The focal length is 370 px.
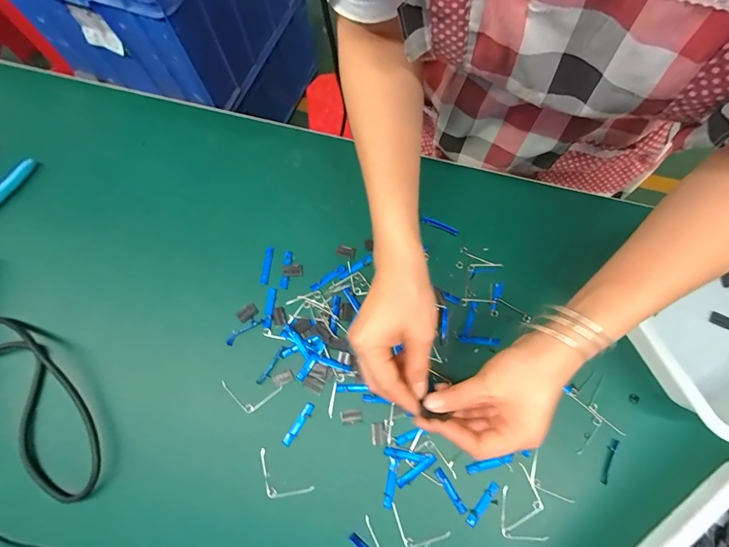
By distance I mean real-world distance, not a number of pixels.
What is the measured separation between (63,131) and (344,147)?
1.148ft

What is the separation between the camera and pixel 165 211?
477mm

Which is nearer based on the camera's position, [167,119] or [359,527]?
[359,527]

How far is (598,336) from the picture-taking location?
0.892 ft

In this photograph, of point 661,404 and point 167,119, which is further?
point 167,119

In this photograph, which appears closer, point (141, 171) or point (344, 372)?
point (344, 372)

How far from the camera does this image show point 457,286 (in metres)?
0.408

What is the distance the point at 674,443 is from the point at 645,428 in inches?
1.06

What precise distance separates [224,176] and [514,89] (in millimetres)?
353

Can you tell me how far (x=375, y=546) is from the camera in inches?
13.07

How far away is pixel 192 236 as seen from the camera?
18.64 inches

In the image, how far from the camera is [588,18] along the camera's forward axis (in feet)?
0.713

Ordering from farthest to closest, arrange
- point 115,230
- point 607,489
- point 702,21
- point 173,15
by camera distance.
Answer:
point 173,15, point 115,230, point 607,489, point 702,21

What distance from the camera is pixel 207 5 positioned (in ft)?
2.910

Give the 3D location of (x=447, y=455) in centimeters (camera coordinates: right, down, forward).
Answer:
(8.3, 18.0, 35.5)

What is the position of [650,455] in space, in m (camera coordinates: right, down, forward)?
(0.288, 0.183, 0.348)

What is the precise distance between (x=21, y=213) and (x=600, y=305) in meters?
0.618

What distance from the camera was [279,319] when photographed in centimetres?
40.5

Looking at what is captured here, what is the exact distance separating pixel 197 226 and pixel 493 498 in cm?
44.9

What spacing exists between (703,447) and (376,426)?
327 millimetres

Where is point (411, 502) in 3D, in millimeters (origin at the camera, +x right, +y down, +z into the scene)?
(45, 217, 341)

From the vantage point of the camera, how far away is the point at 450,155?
0.473 meters

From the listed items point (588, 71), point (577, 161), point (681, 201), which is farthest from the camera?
point (577, 161)
